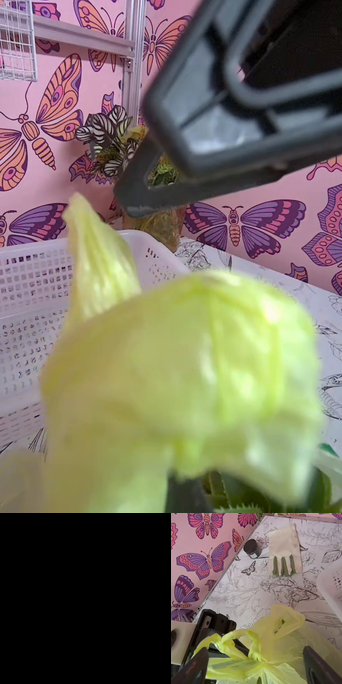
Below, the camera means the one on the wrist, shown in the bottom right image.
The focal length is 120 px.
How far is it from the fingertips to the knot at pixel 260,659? 48 millimetres from the fingertips.
